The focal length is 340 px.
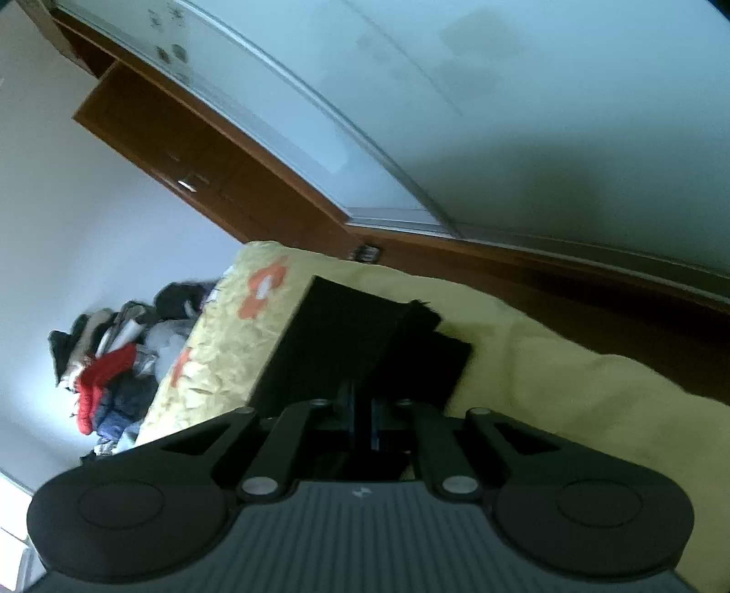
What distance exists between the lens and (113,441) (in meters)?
1.499

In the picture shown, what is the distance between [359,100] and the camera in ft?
1.858

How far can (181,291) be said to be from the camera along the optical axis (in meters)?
2.169

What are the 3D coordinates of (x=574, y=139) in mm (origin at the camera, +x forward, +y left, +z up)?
(337, -266, 214)

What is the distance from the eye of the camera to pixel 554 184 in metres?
0.445

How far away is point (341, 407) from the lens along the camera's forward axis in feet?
0.325

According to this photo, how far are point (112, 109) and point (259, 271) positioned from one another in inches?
96.90

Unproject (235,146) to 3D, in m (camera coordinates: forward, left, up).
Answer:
(2.118, 0.938, 1.150)

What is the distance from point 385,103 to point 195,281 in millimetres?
2199

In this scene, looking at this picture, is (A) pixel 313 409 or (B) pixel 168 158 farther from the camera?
(B) pixel 168 158

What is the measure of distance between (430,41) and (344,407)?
0.456 meters

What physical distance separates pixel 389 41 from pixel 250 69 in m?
0.480

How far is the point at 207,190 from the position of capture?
213.1cm

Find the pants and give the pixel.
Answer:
[347,347]

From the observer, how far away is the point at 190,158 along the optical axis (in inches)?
79.24

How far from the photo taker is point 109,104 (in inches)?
62.60

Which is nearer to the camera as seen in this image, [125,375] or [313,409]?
[313,409]
